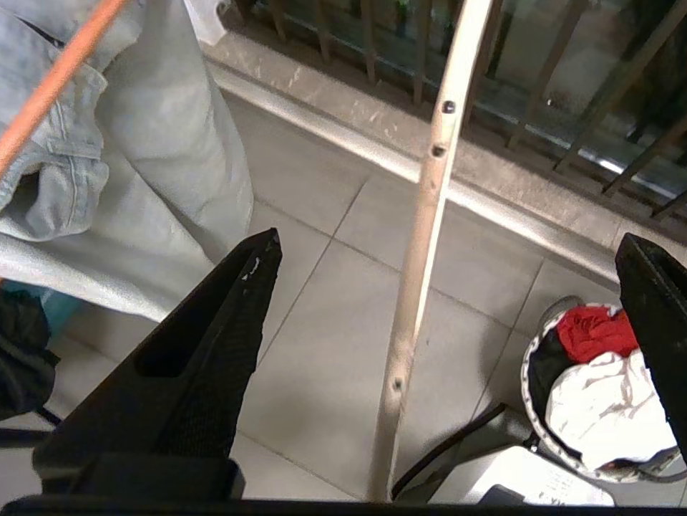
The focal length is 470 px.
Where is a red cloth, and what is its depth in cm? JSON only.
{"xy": [594, 332], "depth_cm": 99.2}
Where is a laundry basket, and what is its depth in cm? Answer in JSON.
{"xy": [532, 390], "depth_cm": 99.7}
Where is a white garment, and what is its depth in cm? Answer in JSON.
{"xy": [608, 419], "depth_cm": 90.2}
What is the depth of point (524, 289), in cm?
137.5
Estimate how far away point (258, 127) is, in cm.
147.8
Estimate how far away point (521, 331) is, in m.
1.35
